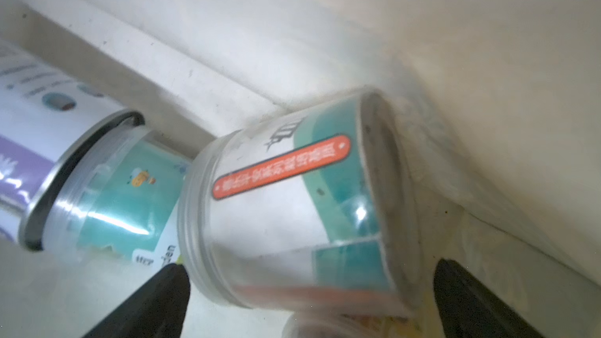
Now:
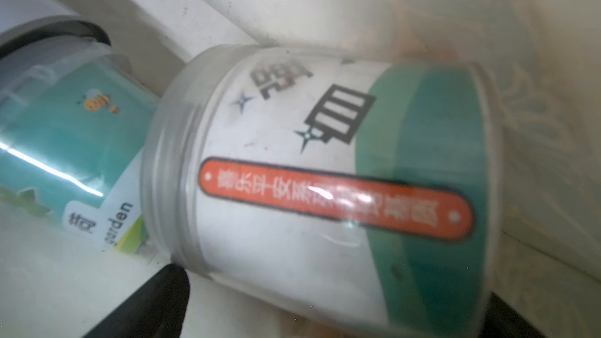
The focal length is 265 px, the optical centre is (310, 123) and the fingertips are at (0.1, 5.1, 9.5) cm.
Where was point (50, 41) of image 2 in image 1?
[110, 134]
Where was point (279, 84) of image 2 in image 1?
[258, 132]
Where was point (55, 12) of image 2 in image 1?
[110, 111]
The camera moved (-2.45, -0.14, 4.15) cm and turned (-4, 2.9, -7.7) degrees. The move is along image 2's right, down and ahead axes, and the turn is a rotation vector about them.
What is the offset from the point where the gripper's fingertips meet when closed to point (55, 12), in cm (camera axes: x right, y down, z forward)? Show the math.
Match in image 1: (110, 111)
Lens distortion: small, but non-square pixels can throw off triangulation
Estimated depth ≈ 8.4 cm
Right of the camera ≈ -8.1 cm
Down from the camera ≈ -3.3 cm
From the fingertips = (right, down, depth) - fingertips = (-8.1, -3.3, 8.4) - (0.1, 5.1, 9.5) = (-8.2, -8.4, -1.1) cm
If I closed now, would that point be between the fingertips? no
